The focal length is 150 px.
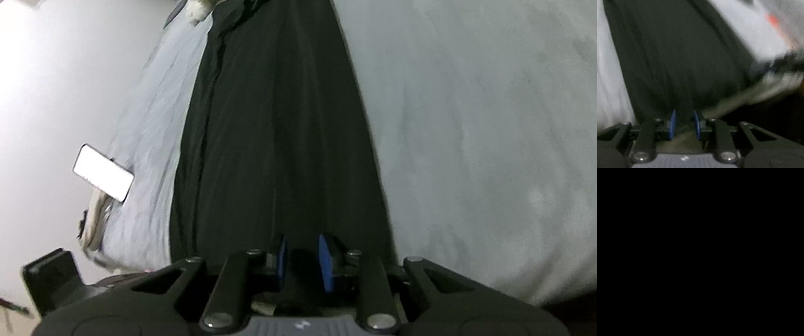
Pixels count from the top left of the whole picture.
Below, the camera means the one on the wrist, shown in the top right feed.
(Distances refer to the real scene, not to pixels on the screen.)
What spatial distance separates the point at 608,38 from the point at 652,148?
13.2 cm

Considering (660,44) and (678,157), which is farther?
(660,44)

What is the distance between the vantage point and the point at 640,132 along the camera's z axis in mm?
83

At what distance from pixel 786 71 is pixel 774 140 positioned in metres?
0.174

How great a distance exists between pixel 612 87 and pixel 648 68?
0.148ft

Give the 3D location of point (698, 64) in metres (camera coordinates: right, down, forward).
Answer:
(-0.003, -0.025, 0.192)

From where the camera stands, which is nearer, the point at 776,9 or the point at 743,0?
the point at 743,0

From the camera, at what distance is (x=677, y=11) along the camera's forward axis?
23.2 cm

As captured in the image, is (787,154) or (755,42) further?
(755,42)

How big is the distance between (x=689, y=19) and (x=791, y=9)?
81.0 centimetres

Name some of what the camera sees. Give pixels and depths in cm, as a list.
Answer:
- black garment (665, 32): 19.1 cm

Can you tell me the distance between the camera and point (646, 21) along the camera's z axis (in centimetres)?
18.2

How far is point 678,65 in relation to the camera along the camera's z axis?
0.173 meters

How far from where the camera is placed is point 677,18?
0.221 meters

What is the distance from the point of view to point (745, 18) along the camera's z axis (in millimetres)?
425

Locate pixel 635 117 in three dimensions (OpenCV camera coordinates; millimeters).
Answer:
(-61, 33, 131)

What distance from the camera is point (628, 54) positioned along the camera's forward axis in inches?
5.59

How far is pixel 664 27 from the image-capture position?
0.635 feet
